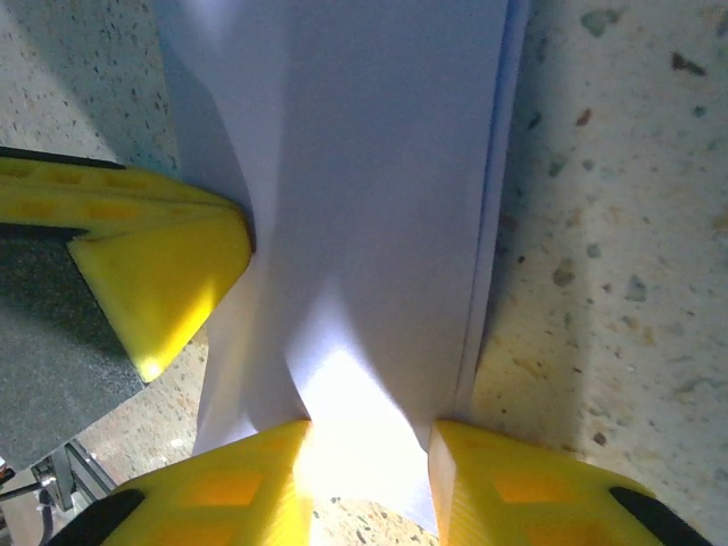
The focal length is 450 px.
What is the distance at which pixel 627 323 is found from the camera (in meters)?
0.064

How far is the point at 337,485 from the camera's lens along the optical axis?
117 millimetres

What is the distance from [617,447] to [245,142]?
9.6 centimetres

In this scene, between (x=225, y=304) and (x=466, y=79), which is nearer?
(x=466, y=79)

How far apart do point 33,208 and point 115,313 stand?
0.084ft

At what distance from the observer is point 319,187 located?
0.093m

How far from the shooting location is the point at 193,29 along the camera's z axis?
0.104m

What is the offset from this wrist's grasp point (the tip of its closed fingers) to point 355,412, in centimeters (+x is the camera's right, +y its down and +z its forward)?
(-0.4, -0.3, 1.1)

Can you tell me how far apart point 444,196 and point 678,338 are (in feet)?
0.131

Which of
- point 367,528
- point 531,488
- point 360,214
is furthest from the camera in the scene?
point 367,528

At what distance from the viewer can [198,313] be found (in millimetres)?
98

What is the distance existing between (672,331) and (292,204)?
2.90 inches

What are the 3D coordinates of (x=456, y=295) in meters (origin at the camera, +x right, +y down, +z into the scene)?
(0.016, 0.003, 0.080)

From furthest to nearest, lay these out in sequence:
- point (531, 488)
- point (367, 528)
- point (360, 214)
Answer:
1. point (367, 528)
2. point (360, 214)
3. point (531, 488)

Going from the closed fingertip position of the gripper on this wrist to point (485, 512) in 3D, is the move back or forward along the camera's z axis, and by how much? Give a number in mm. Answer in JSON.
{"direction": "back", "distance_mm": 35}

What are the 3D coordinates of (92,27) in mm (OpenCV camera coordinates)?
(-83, -76, 135)

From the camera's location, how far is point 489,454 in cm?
7.4

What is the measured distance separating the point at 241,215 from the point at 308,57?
40 millimetres

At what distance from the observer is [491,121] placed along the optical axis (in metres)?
0.068

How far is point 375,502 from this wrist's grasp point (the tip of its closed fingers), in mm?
27

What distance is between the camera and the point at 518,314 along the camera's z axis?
0.244 ft

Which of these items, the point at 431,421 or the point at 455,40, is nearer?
the point at 455,40

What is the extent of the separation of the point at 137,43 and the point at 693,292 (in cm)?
14.1

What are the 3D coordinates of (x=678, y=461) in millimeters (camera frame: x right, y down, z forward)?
(46, 27, 65)

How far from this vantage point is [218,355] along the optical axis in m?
0.134

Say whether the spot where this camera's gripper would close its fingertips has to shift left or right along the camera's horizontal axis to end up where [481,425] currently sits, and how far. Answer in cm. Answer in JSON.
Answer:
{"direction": "right", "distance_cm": 2.1}

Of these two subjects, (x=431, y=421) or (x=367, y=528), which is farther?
(x=367, y=528)
